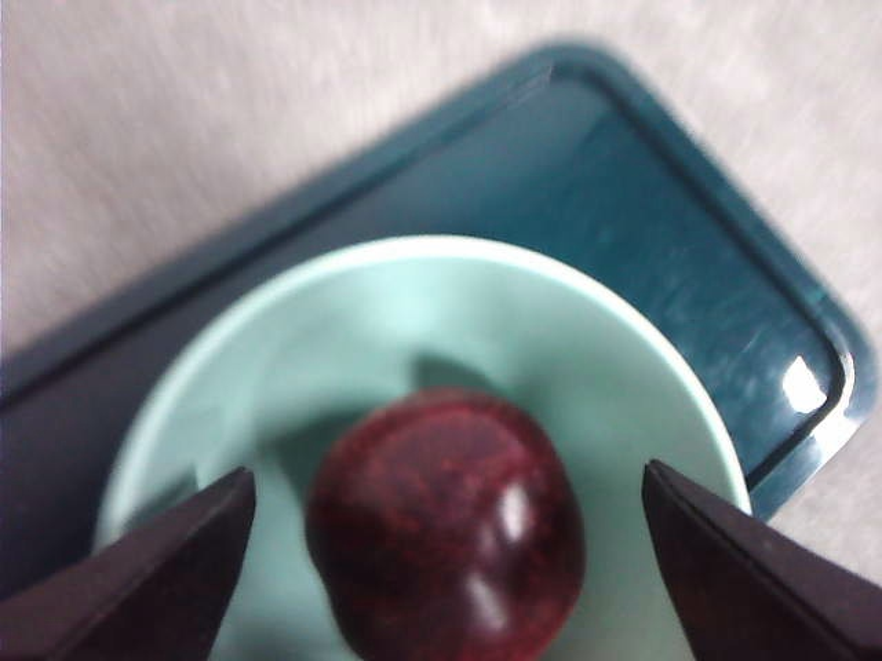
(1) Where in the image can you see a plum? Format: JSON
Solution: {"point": [449, 525]}
